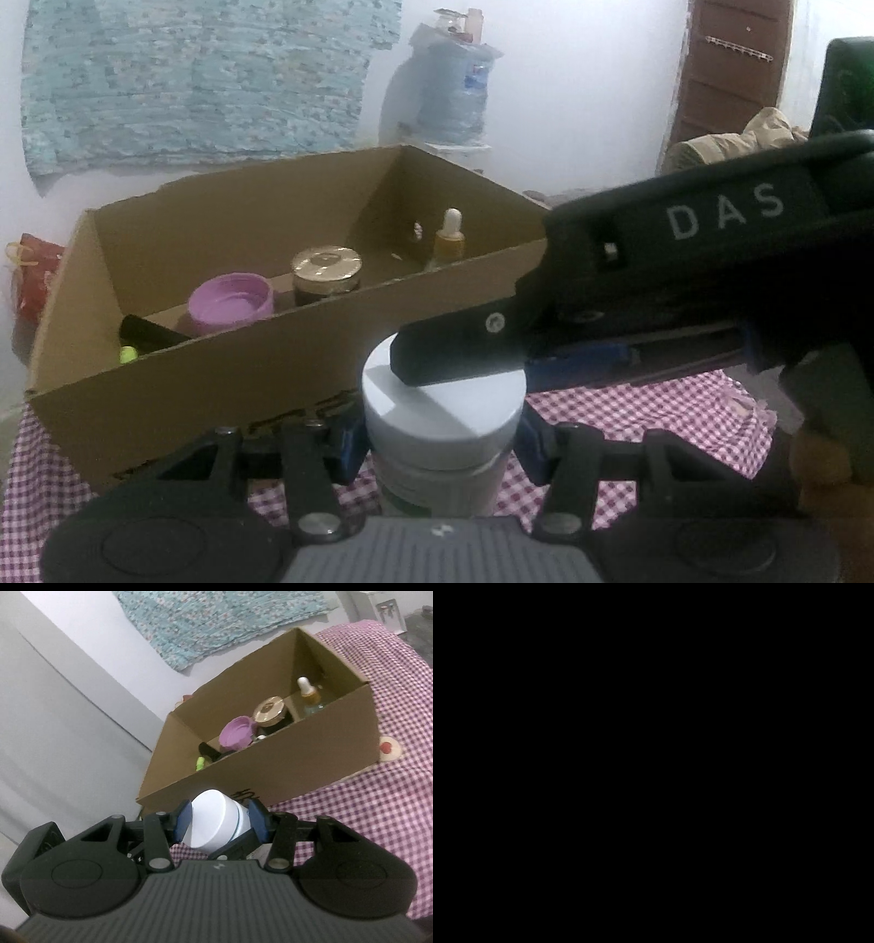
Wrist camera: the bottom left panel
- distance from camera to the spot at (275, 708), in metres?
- 0.317 m
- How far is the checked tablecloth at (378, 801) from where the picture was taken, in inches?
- 6.3 in
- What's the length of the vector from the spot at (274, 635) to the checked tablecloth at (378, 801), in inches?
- 58.7 in
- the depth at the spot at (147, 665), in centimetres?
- 124.0 cm
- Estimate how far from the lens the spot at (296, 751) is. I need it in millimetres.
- 191 mm
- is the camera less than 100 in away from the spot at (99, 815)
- yes
